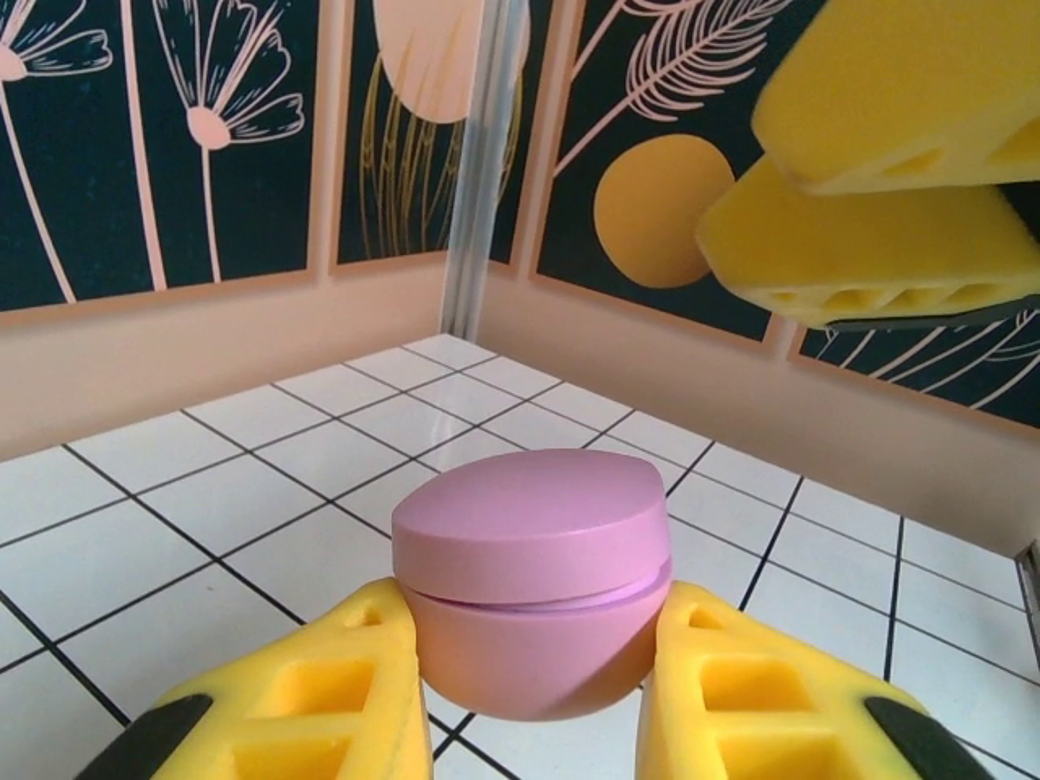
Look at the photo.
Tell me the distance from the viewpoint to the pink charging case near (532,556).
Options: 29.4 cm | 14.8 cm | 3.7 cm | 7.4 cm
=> 7.4 cm
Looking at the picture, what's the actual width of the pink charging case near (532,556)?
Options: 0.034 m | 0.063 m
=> 0.034 m
